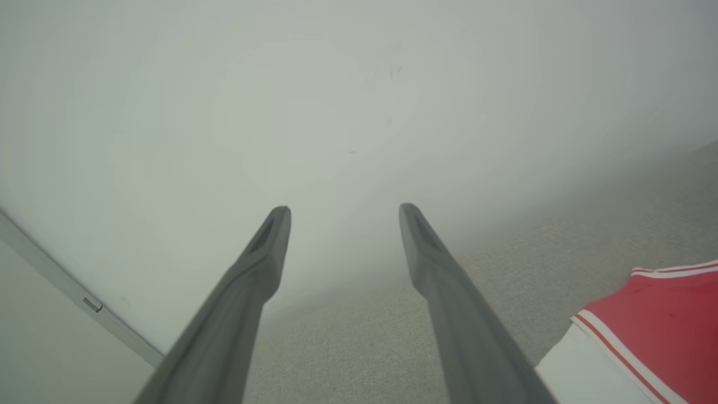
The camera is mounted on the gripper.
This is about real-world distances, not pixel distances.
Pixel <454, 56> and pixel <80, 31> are 545 mm apart.
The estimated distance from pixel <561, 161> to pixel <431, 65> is 312 mm.
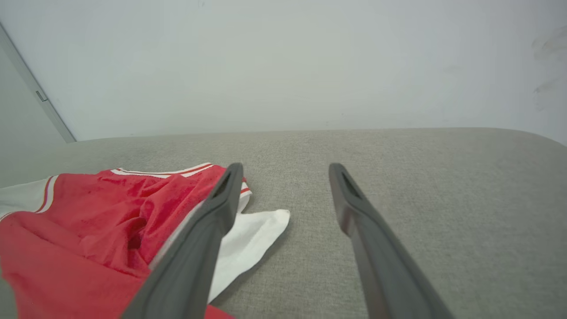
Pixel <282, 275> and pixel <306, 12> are 493 mm apart.
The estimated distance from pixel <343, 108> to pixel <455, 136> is 256 mm.
